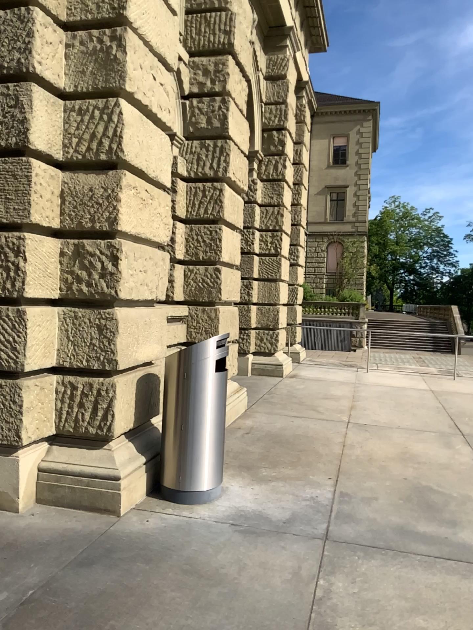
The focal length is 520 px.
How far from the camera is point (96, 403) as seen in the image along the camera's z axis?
385cm

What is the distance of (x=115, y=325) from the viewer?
390cm

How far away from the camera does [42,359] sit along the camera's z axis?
3766 mm

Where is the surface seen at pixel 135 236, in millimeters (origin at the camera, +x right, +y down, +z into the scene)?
(-765, -550, 3967)

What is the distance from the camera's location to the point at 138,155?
3.95 meters

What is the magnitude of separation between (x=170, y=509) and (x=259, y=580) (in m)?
1.05

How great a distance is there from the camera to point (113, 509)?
3652 millimetres

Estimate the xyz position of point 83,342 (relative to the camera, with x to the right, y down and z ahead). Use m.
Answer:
(-1.14, 0.26, 3.89)

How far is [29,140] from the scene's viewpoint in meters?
3.67

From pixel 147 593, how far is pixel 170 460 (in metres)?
1.31

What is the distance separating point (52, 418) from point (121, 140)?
2123 mm

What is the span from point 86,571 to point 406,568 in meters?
1.81

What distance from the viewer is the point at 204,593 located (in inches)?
106

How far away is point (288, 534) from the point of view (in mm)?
3303

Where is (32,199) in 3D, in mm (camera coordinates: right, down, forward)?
(-1415, -757, 3607)

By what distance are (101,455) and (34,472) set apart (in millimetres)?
472

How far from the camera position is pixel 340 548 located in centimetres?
315
